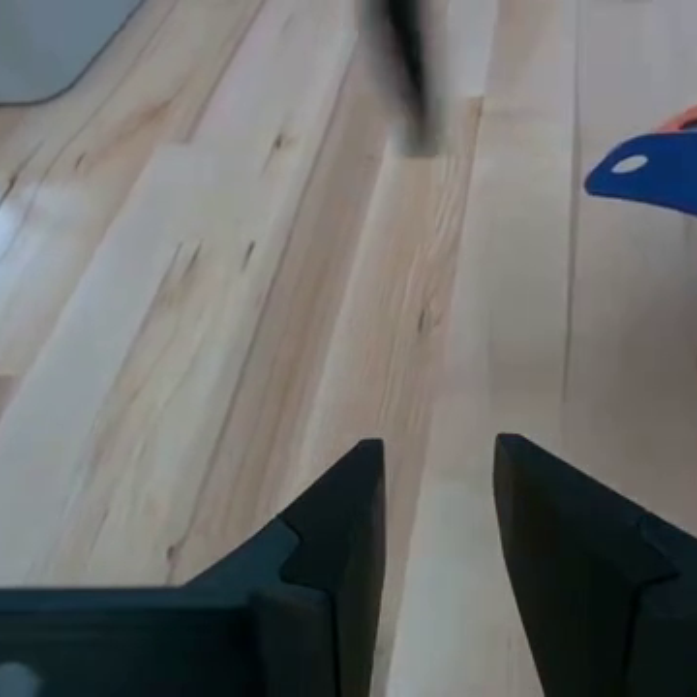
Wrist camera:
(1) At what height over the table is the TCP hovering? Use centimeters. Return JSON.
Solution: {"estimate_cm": 9.1}
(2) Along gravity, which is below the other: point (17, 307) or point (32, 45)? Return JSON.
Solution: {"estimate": "point (17, 307)"}
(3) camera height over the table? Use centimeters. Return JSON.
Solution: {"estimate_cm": 19.2}
